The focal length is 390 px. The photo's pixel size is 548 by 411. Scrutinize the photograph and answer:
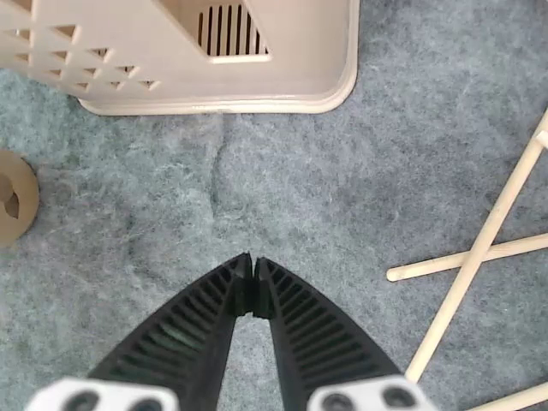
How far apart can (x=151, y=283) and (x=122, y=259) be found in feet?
0.068

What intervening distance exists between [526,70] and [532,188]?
5.1cm

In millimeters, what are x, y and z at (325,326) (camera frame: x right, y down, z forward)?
(14, 31, 97)

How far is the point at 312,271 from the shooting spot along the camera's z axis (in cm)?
18.4

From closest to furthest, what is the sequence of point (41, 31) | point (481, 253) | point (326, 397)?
1. point (326, 397)
2. point (41, 31)
3. point (481, 253)

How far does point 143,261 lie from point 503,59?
195mm

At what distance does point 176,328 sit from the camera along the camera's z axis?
95 mm

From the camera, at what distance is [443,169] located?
0.174 meters

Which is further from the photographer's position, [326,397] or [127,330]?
[127,330]

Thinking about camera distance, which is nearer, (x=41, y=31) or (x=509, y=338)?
(x=41, y=31)

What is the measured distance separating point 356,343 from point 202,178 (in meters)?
0.128

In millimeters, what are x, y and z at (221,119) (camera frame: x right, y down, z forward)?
(-24, -41, 194)

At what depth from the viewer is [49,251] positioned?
0.217m

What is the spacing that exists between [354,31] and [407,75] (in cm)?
3.2

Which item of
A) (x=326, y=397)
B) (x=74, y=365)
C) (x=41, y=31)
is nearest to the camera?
(x=326, y=397)

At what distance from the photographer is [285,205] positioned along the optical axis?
189mm

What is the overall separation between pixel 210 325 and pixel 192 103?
12.2 cm

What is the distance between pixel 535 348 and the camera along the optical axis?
0.162 m

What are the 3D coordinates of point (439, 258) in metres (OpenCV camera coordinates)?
(0.074, 0.025, 0.171)

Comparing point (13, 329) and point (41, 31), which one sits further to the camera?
point (13, 329)

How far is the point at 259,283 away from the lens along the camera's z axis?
12.2 centimetres

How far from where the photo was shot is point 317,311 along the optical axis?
0.337ft

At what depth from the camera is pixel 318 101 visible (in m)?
0.182
